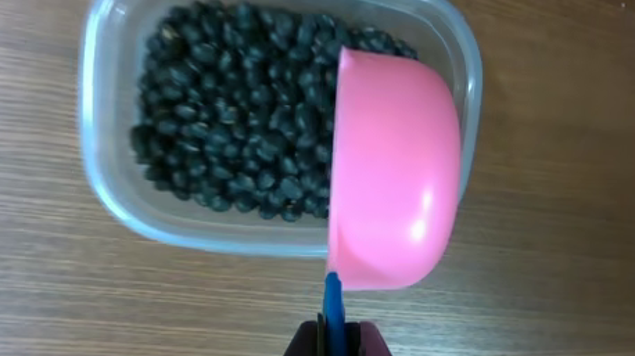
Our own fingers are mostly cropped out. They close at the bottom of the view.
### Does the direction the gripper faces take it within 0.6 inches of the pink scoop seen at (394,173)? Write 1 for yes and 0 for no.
0

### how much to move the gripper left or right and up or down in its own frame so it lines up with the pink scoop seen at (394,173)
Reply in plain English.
Go 0.5 inches right and 1.0 inches up.

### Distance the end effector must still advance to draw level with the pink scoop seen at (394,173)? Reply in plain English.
1.1 inches more.

